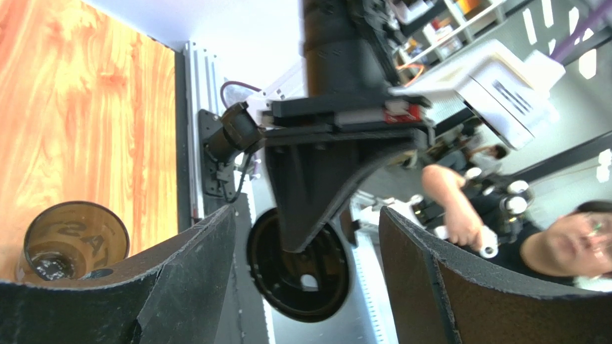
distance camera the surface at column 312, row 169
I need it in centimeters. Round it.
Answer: 21 centimeters
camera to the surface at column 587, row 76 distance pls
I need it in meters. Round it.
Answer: 3.55 meters
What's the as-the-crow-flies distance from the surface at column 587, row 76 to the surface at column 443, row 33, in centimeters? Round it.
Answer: 168 centimeters
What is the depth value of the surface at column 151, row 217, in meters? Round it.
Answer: 0.49 meters
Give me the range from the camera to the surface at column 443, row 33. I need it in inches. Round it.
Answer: 166 inches
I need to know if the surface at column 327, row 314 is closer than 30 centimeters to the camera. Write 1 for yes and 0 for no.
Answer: 1
